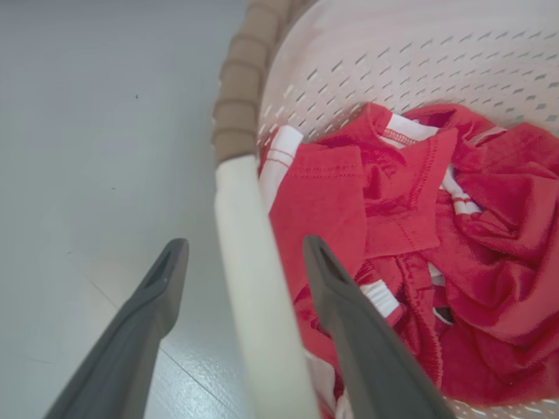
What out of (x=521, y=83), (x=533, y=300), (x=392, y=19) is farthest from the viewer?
(x=521, y=83)

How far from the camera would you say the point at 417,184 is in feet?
0.587

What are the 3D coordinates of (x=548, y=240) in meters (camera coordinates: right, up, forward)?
(0.153, -0.018, 0.174)

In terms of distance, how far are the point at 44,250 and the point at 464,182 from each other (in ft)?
0.878

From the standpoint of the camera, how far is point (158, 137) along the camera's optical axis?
0.188 meters

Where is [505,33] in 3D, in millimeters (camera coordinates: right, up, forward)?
(113, 88, 153)

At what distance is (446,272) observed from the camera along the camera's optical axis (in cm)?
18.0

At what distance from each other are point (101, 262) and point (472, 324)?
22.9 cm

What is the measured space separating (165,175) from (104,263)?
6.9 centimetres

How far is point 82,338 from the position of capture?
16.4cm

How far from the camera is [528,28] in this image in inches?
6.02

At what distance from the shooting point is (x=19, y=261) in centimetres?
15.6

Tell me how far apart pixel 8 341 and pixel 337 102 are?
23.5 centimetres

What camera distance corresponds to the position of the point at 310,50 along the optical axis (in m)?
0.112

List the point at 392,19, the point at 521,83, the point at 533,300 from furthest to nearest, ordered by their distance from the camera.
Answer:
the point at 521,83 → the point at 533,300 → the point at 392,19

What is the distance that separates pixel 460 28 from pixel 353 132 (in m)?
0.064

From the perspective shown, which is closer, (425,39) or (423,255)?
(425,39)

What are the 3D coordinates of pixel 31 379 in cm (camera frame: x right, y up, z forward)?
(-15.0, -10.3, 15.3)

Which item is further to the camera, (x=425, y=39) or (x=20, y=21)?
(x=20, y=21)

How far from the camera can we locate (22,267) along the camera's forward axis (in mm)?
157

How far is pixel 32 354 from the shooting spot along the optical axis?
0.506 ft

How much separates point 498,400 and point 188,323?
0.198 metres
